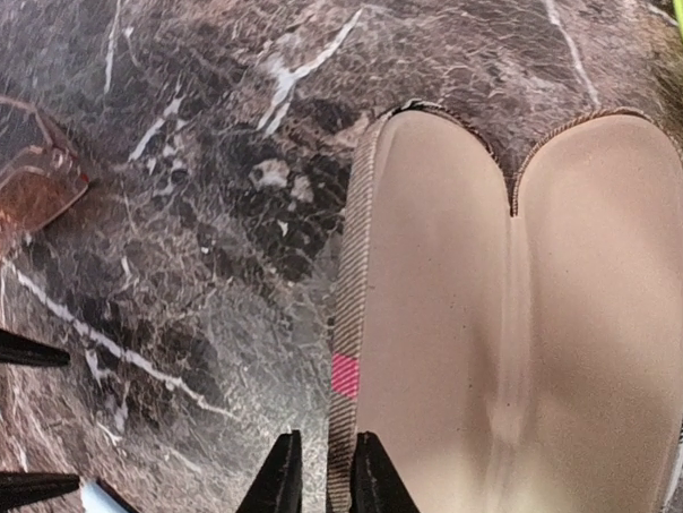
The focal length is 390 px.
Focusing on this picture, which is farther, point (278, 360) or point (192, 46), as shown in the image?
point (192, 46)

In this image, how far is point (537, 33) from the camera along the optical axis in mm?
128

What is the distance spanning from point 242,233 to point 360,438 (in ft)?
0.310

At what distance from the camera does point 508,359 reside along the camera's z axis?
11.5 centimetres

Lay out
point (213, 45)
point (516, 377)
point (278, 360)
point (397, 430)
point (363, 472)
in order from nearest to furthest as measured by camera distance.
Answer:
point (363, 472) → point (397, 430) → point (516, 377) → point (278, 360) → point (213, 45)

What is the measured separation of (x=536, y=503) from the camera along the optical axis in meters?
0.104

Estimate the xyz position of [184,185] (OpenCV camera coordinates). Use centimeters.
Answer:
(-6.8, -3.1, 15.7)

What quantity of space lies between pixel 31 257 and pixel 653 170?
30.9 cm

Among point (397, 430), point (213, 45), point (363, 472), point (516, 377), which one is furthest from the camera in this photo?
point (213, 45)

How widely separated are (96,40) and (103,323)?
0.581 ft

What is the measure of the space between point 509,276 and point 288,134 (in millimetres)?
98

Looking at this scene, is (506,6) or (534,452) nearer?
(534,452)

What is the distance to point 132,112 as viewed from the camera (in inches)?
6.67

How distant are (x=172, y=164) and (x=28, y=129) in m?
0.149

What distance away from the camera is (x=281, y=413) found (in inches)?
5.44

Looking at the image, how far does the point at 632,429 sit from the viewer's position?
0.096 metres

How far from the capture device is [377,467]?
0.070 metres

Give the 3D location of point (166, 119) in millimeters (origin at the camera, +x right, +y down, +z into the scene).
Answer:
(-82, -65, 163)

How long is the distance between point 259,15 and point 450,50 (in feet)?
0.300

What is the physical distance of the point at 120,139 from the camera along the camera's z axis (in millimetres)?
169

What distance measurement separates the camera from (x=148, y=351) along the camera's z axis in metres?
0.154

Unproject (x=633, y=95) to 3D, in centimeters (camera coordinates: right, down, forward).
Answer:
(11.9, -6.4, 11.7)

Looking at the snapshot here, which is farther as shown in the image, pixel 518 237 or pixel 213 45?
pixel 213 45
